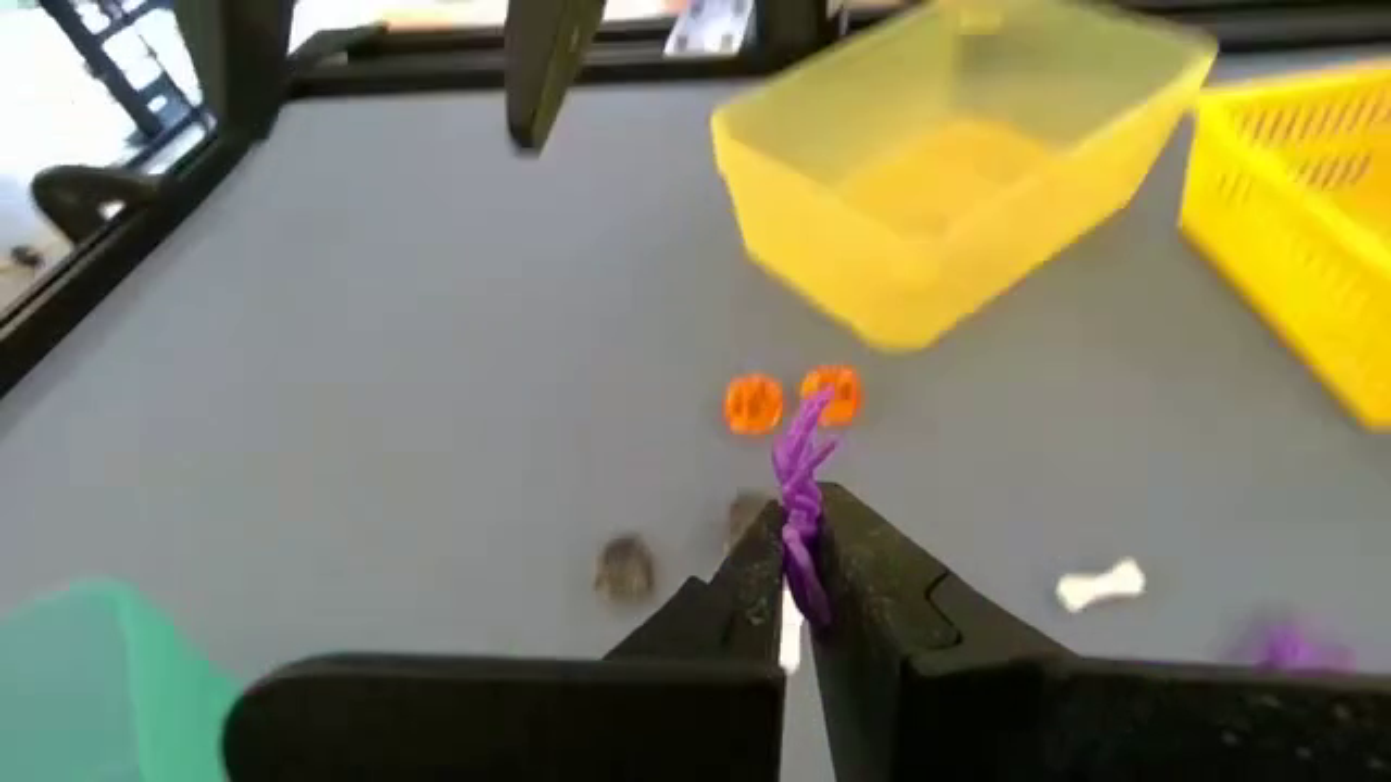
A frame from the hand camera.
* **the orange pumpkin at (755,392) width estimate:** 0.022 metres.
* **depth of the teal bin at (114,694):** 0.202 metres.
* **closer to viewer the orange pumpkin at (755,392) vs the yellow bin at (940,150):** The orange pumpkin.
